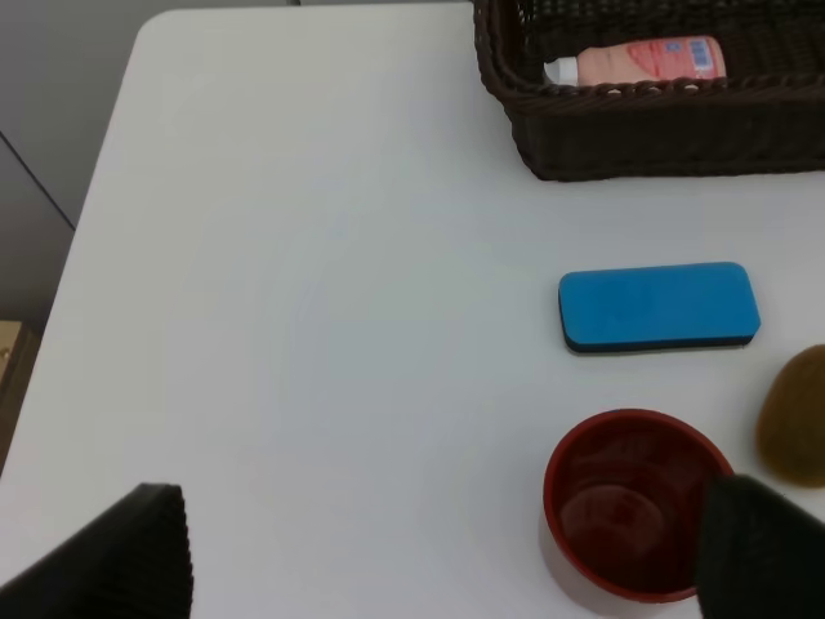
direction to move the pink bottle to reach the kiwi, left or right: right
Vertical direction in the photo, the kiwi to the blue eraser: up.
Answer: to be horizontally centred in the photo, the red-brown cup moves left.
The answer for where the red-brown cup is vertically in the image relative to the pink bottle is down.
